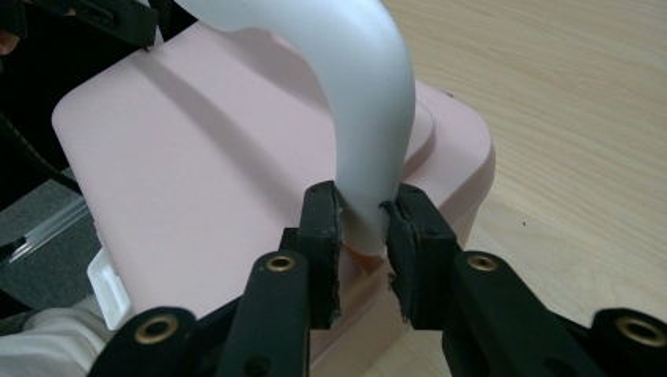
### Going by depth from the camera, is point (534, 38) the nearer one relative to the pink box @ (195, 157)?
nope

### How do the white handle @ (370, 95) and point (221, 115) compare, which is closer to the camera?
the white handle @ (370, 95)

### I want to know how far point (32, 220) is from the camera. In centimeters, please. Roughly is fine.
approx. 126 centimeters

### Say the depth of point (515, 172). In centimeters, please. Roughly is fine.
approx. 29 centimeters

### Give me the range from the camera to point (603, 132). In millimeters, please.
approx. 293 millimeters

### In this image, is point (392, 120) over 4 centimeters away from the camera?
yep

